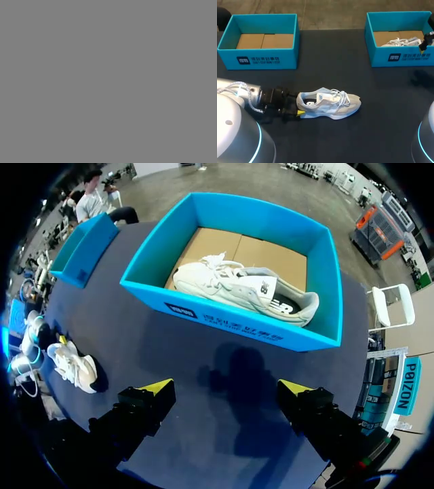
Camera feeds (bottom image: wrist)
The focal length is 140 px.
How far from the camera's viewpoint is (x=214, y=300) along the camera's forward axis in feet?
0.81

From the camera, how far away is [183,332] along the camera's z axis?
309 millimetres

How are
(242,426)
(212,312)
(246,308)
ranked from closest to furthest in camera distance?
(212,312)
(246,308)
(242,426)

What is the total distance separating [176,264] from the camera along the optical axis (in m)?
0.34

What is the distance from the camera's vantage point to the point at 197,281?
25.2 cm

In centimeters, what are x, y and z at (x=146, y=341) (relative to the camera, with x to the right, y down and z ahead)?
(-19.1, 2.7, 30.4)

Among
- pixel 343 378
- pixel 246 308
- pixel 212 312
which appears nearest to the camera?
pixel 212 312

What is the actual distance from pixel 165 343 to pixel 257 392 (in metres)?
0.23

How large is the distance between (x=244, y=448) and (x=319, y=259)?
50.4cm

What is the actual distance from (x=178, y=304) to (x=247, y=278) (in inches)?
4.72

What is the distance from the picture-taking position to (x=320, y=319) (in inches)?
9.42

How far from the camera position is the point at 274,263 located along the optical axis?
342mm

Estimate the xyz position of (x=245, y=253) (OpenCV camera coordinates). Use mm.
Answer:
(50, -206, 345)

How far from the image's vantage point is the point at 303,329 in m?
0.17

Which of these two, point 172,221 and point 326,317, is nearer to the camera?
point 326,317

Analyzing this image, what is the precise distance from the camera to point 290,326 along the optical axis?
173 millimetres

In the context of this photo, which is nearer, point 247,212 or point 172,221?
point 172,221

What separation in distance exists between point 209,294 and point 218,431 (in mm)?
298

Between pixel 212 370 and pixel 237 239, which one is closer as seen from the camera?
pixel 212 370

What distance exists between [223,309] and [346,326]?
395 millimetres

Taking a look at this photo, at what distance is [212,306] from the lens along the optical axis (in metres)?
0.18

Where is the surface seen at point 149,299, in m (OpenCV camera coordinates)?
(-0.139, -0.055, 0.227)

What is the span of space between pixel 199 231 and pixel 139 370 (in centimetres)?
42.7
